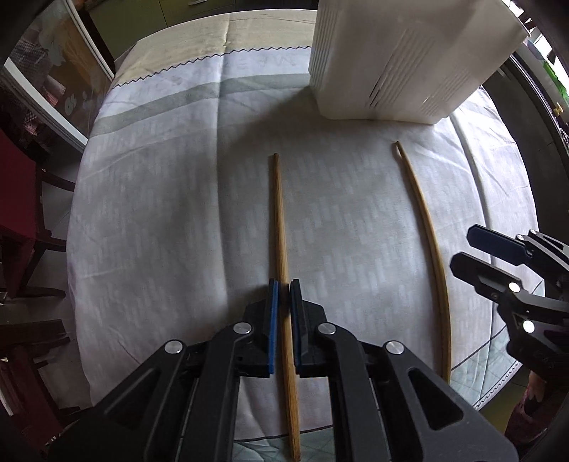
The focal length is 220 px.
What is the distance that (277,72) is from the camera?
16.4cm

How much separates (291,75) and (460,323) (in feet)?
0.88

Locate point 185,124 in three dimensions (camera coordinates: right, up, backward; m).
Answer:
(-0.079, 0.088, -0.149)

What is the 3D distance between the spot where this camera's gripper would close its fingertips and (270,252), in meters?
0.03

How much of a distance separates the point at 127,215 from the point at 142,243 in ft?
0.09

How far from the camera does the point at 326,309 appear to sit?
0.426 feet

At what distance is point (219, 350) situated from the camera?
2.59 inches

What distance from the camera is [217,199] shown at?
139mm

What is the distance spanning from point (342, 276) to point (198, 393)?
110mm

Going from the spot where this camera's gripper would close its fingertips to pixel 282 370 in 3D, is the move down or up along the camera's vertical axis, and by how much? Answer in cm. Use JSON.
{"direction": "down", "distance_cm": 5.4}

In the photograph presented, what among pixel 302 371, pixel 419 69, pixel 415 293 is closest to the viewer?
pixel 302 371

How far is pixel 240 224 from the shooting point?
0.14 m

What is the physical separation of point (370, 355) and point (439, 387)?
31 mm

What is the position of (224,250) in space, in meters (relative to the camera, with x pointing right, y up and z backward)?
(-0.036, -0.011, -0.133)

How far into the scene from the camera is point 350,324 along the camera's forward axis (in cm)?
12.9

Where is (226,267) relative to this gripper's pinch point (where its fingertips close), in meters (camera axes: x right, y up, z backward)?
(-0.034, 0.014, -0.001)

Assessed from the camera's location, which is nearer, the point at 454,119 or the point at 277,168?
the point at 277,168

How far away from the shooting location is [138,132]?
0.15 metres

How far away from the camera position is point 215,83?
0.520 feet

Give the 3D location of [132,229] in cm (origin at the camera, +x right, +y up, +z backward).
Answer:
(-10.9, 0.3, -13.2)

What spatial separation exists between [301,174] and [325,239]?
47 millimetres

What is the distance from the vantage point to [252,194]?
141mm

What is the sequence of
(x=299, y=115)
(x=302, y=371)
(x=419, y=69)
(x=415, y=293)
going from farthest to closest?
(x=299, y=115)
(x=415, y=293)
(x=419, y=69)
(x=302, y=371)

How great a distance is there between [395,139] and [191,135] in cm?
16.6

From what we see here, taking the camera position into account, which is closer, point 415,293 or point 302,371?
point 302,371

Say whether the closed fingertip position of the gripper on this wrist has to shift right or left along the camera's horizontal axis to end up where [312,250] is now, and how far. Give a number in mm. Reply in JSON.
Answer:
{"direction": "right", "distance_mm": 19}

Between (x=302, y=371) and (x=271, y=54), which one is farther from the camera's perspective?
(x=271, y=54)
